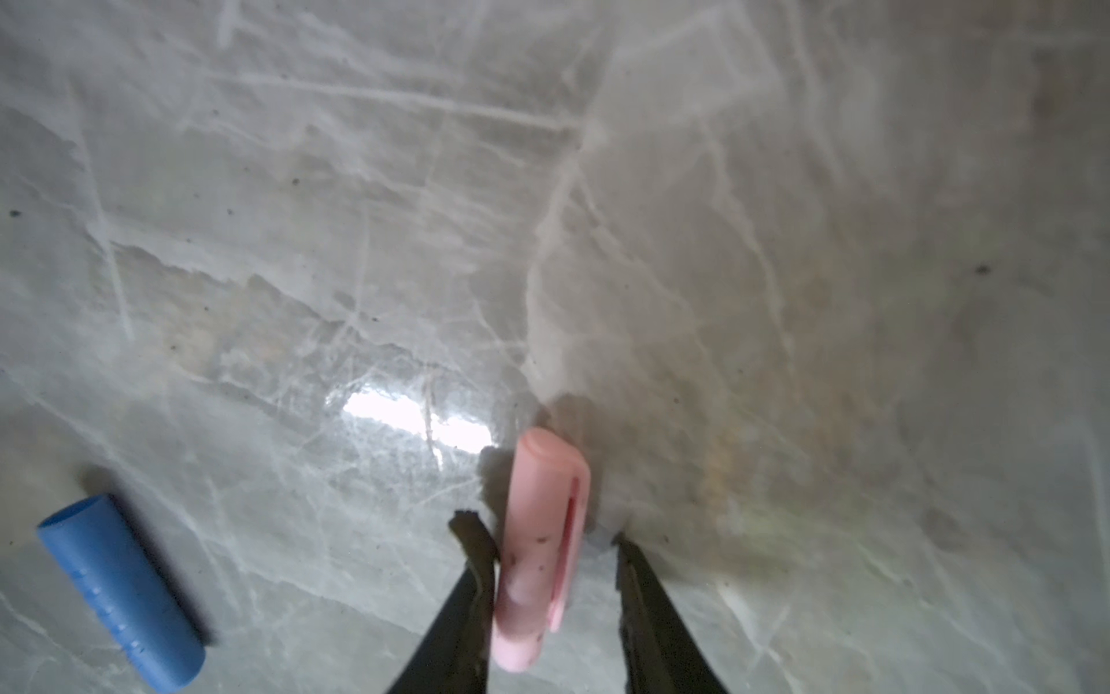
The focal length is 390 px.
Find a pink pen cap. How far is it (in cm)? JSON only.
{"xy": [549, 485], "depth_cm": 8.1}
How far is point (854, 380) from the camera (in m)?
0.077
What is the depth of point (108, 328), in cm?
9.1
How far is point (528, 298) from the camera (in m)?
0.079
